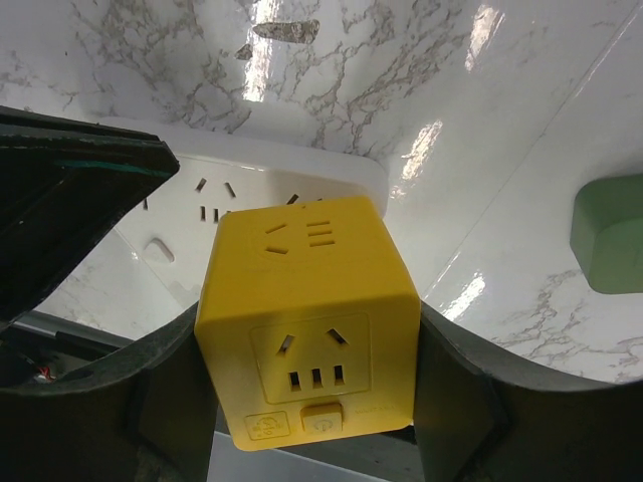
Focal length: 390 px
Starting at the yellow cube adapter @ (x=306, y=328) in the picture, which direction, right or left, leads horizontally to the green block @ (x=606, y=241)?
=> right
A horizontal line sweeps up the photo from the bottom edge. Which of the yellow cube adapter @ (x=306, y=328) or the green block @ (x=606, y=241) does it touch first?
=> the yellow cube adapter
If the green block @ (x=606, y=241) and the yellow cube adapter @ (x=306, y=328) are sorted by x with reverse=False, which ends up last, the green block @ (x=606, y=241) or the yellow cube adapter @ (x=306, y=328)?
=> the green block
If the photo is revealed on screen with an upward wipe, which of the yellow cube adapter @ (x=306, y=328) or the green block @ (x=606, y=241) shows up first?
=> the yellow cube adapter
